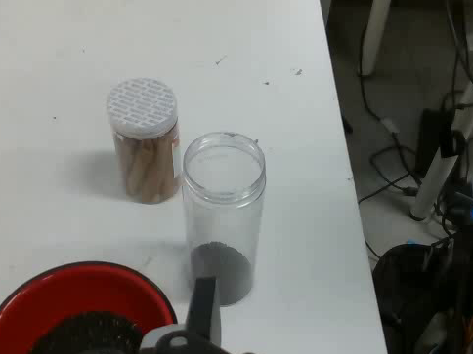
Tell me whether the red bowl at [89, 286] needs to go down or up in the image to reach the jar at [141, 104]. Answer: up
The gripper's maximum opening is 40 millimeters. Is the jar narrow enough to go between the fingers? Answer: No.
